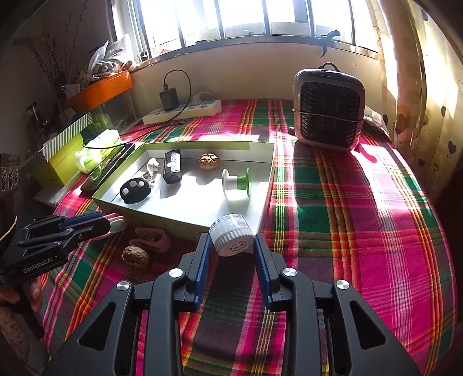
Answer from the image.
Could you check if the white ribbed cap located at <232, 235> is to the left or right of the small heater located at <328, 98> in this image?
Left.
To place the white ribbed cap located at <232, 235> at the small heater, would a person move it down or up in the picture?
Up.
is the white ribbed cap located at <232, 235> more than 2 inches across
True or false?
False.
